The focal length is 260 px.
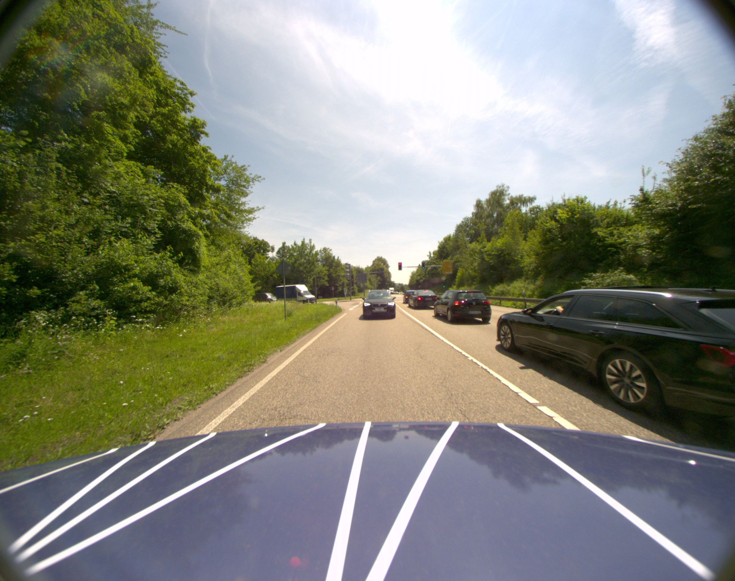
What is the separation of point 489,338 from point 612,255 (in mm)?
14148

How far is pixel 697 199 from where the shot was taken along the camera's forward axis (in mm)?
10751

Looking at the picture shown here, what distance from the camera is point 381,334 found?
981 centimetres

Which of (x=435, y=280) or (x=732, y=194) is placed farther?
(x=435, y=280)

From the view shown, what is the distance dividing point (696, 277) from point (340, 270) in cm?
6780

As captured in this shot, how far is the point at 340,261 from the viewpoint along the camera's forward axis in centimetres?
7431

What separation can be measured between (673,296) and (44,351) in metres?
20.9

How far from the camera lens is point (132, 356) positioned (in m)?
6.36

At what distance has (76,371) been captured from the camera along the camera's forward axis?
5.07 meters

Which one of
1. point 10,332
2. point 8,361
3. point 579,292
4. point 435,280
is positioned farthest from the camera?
point 435,280

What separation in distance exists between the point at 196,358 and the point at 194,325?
3419 mm

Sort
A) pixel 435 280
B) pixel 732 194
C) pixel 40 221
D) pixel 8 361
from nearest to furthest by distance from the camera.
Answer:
1. pixel 8 361
2. pixel 40 221
3. pixel 732 194
4. pixel 435 280

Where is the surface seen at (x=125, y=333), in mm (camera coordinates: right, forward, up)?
(-6234, 6602, -1029)

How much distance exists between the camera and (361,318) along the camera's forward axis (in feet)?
50.6

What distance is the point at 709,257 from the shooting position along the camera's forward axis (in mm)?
11003

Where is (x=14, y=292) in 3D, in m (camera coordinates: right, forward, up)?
(-7.73, 5.62, 0.01)

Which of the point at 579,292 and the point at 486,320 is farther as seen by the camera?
the point at 579,292

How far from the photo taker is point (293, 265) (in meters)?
66.5

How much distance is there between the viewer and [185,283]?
984 cm

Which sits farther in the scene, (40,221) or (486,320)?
(486,320)

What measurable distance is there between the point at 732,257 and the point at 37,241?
23.1 m

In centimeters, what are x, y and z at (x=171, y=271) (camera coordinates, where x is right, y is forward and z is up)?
(-663, 868, 75)

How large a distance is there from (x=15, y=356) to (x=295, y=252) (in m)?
66.3
